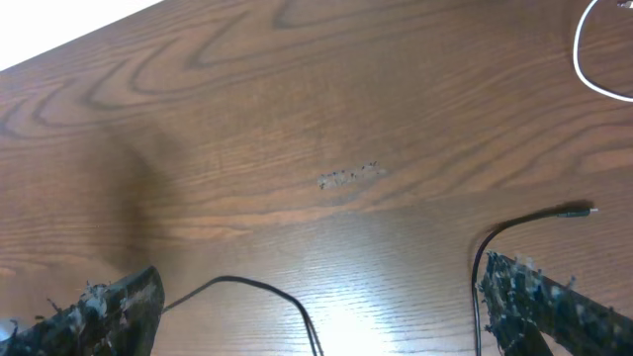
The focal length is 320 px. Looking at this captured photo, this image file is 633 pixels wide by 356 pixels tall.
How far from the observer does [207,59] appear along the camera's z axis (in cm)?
44.0

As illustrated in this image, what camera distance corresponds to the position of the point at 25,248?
1.752 ft

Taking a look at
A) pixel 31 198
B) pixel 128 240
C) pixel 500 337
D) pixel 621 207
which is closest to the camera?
pixel 500 337

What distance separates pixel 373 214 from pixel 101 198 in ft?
1.352

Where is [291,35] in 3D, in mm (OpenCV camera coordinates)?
(-28, -179, 406)

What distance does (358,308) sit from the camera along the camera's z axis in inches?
14.89

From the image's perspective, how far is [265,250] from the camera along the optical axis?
412mm

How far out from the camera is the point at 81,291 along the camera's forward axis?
49.8 cm

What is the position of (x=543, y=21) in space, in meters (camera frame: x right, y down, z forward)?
(0.238, -0.161, 0.329)

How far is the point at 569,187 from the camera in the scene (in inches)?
12.63

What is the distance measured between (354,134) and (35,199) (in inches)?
21.24

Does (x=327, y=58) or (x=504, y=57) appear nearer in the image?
(x=504, y=57)

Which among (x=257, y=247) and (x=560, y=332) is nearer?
(x=560, y=332)

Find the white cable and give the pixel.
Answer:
(577, 66)

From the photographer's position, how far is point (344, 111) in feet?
1.266

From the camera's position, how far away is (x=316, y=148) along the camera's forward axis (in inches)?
15.55

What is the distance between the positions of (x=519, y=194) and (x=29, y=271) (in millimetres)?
731

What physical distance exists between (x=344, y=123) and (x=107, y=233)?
1.296 ft
